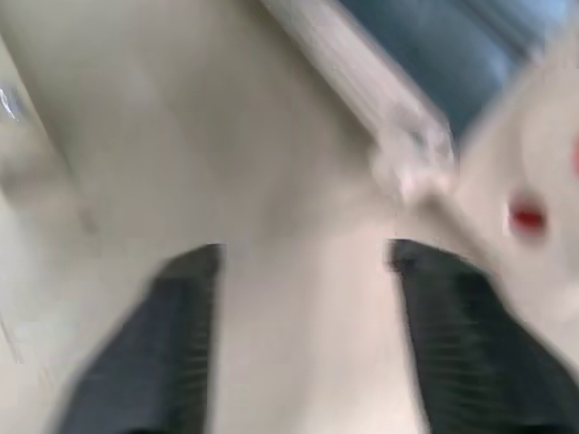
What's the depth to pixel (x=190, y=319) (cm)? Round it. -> About 7 cm
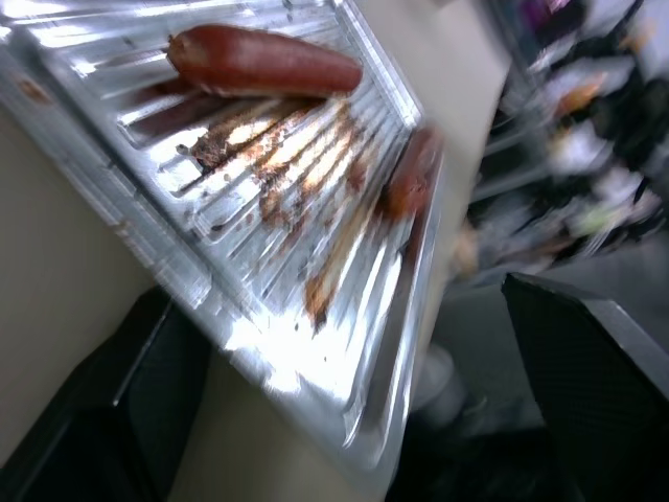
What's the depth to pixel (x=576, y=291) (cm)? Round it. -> About 8 cm
